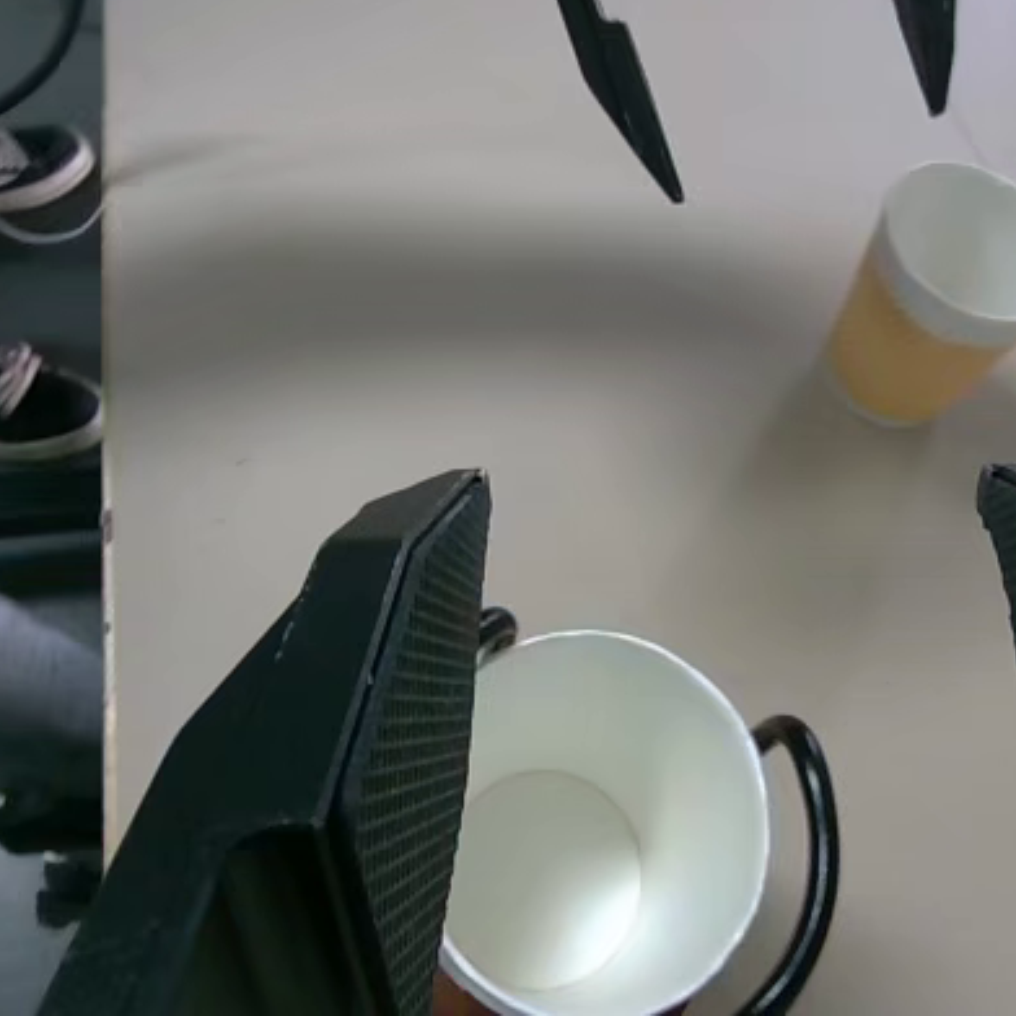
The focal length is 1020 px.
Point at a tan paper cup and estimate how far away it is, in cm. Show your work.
Pixel: (970, 263)
Edges: (878, 225), (997, 359)
Apparent size = √((997 - 878)² + (359 - 225)²) = 179 px
Physical size ≈ 6.5 cm
Depth = focal length × physical size / apparent size = 1020 × 6.5 / 179 = 37.0 cm
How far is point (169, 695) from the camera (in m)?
0.304
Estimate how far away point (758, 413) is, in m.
0.404
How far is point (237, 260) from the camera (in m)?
0.388
